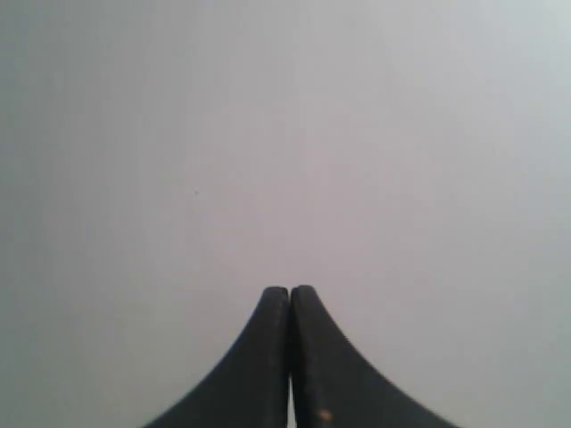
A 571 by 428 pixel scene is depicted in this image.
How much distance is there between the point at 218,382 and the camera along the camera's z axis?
7.2 cm

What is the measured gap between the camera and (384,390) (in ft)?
0.233

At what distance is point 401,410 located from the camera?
6.5cm

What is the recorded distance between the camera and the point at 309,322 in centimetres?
9.4
